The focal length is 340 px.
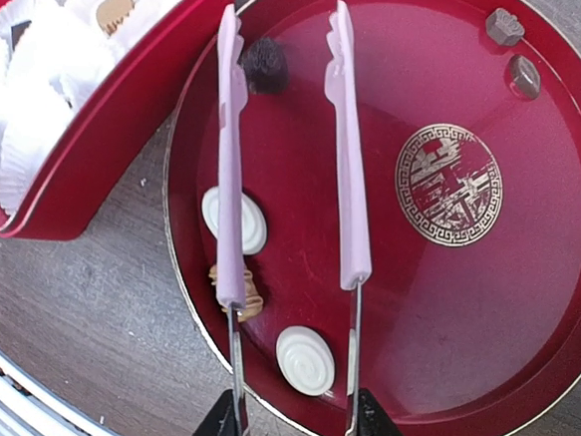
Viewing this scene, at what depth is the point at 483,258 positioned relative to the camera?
16.9 cm

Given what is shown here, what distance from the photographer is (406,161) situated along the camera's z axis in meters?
0.174

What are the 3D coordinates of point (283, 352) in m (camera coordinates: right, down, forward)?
(-0.003, 0.066, 0.157)

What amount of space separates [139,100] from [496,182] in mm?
201

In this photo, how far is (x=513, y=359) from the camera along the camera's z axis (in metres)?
0.163

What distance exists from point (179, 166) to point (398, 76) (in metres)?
0.132

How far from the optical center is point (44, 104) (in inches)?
6.27

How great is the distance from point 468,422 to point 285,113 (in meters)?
0.208

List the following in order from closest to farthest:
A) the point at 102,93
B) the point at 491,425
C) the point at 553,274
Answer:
the point at 102,93 → the point at 491,425 → the point at 553,274

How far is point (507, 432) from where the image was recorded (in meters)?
0.137

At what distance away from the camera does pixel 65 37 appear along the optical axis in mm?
166

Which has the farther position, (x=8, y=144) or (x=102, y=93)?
(x=8, y=144)

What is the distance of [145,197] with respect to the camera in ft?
0.580

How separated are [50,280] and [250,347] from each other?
0.134 metres

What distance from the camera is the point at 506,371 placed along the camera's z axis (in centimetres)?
16.3

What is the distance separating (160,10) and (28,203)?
0.134m

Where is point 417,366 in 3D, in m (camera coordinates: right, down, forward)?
(0.069, 0.081, 0.164)

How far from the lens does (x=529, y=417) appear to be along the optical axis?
0.138 m

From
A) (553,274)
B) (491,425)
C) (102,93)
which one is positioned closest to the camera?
(102,93)

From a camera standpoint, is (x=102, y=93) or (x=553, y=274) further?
(x=553, y=274)

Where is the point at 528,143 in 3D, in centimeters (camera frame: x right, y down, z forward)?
(15.2, -4.8, 17.6)

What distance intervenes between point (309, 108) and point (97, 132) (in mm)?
110
